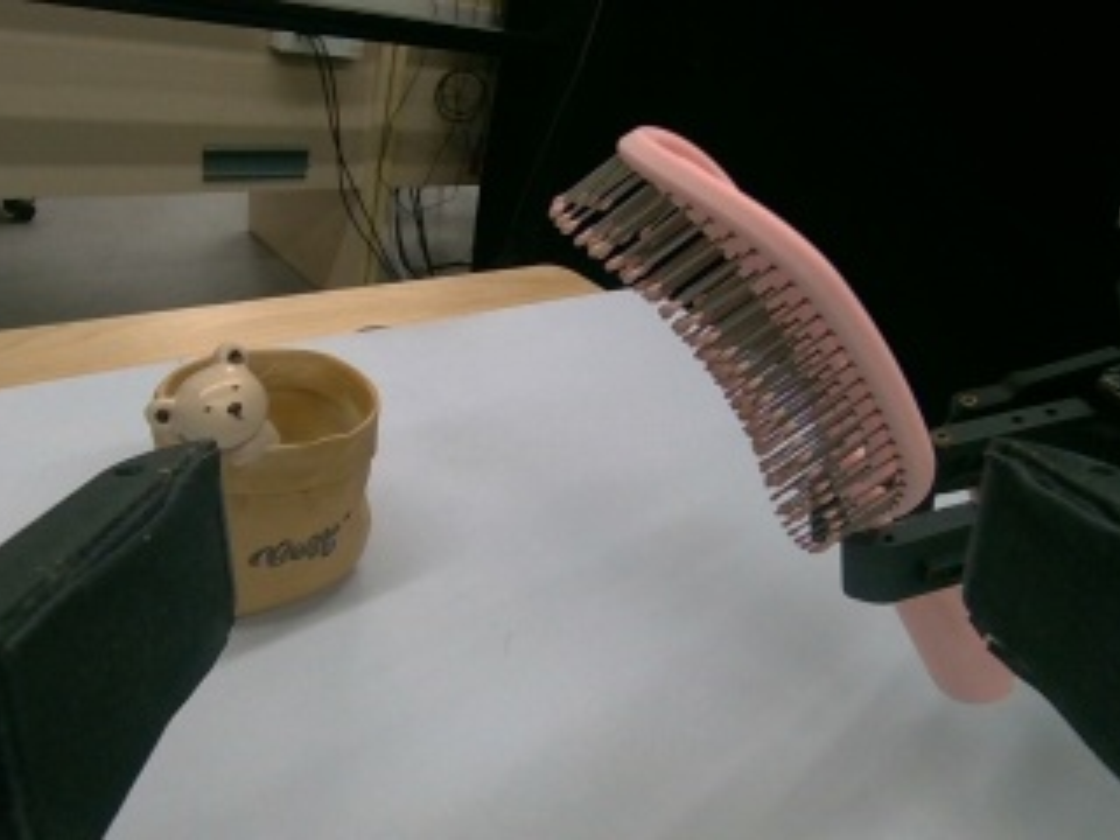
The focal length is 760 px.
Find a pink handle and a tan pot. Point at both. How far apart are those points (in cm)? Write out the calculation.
Pink handle: pixel (967, 673), depth ≈ 24.9 cm
Tan pot: pixel (299, 491), depth ≈ 26.1 cm
Gap in the image plane ≈ 23.1 cm
Depth gap = 26.1 - 24.9 = 1.2 cm
Distance = sqrt(gap in the image plane^2 + depth gap^2) = sqrt(23.1^2 + 1.2^2) = 23.1 cm
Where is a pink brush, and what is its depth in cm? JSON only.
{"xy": [747, 288], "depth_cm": 15.3}
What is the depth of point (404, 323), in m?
0.552
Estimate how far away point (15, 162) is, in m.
1.229
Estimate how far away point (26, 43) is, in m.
1.149
